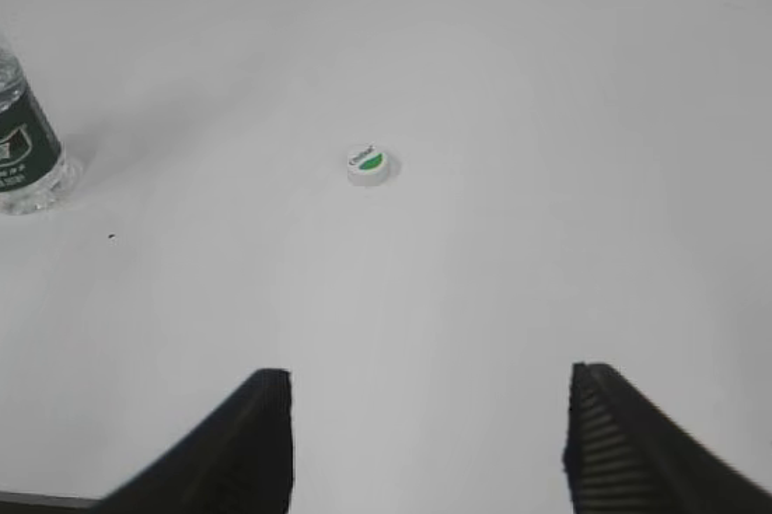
Input: distance from fingertips to the bottle (centimeters)? Just the number.
Output: 40
Input: what's the forward distance to the white cap from the fingertips along the tool axis
[centimeters] Just the number.
Output: 37
Input: which way to nudge the arm for the white cap, left or right
Output: left
